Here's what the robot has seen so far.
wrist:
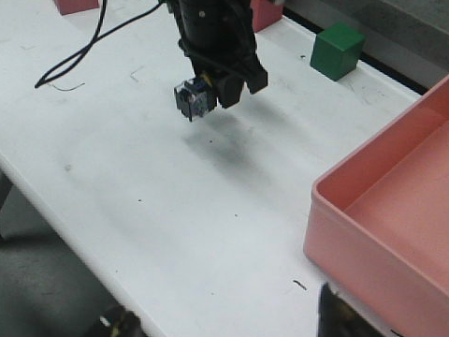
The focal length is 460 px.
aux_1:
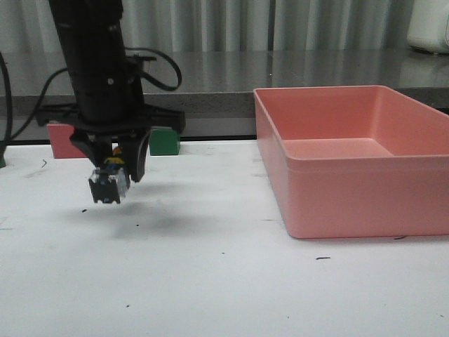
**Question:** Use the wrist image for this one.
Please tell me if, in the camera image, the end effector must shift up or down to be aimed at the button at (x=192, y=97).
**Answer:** Up.

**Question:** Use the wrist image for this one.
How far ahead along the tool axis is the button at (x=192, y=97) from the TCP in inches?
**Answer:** Approximately 16.0 inches.

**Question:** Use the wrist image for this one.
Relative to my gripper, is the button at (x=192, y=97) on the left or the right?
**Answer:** Left.

